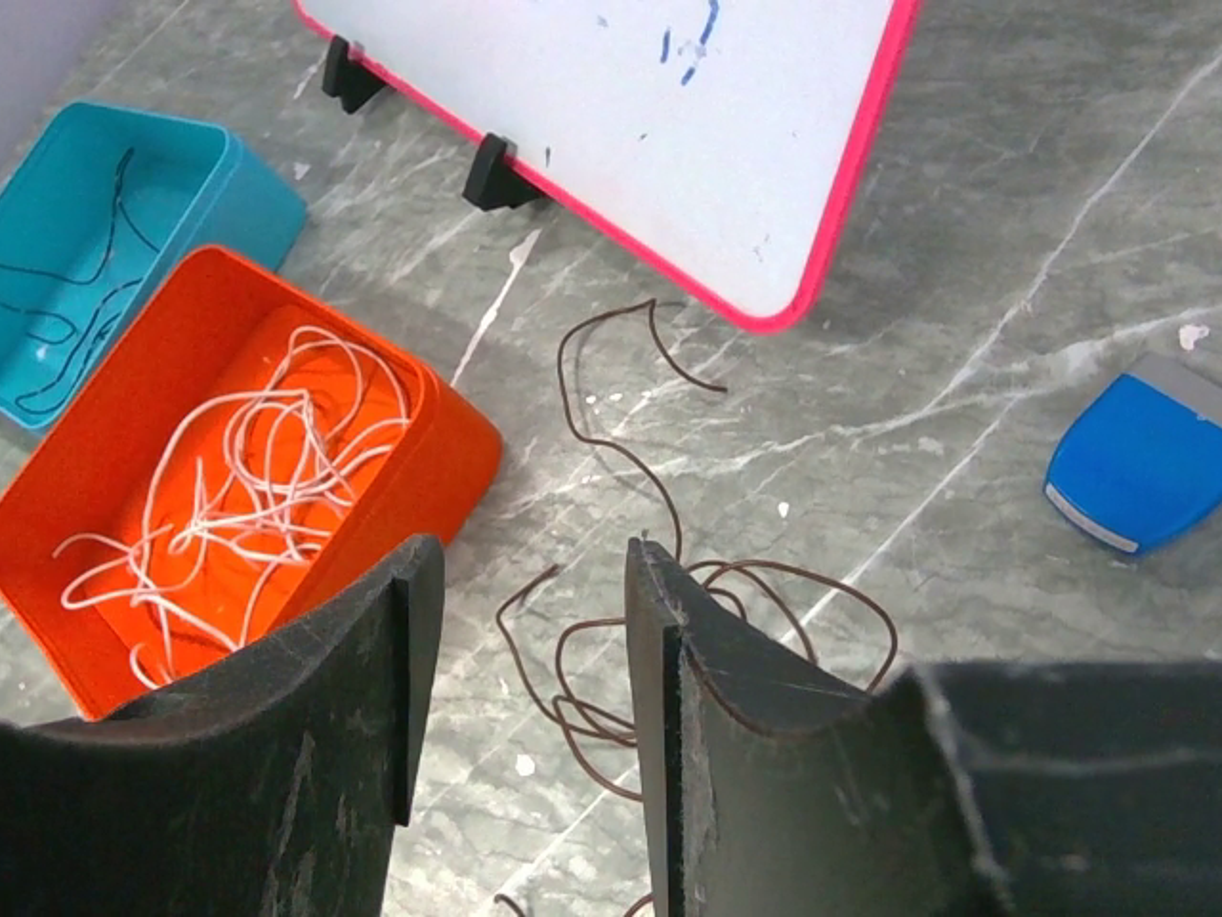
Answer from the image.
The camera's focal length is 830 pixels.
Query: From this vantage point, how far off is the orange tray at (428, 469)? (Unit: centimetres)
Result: 31.6 centimetres
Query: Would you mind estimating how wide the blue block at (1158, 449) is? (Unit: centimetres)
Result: 5.7 centimetres
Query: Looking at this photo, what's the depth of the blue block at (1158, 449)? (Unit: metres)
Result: 0.239 metres
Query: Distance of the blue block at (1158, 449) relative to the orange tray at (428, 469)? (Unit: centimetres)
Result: 23.7 centimetres
